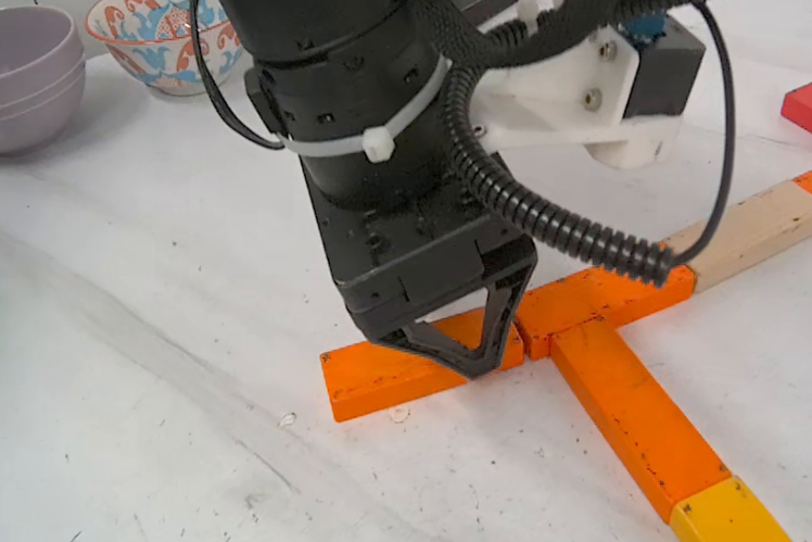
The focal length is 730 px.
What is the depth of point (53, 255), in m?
0.422
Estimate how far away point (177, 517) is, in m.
0.295
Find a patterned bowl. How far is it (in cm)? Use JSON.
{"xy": [144, 3], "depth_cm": 55.2}
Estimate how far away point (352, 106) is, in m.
0.218
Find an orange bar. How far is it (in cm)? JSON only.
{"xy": [673, 465], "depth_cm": 28.0}
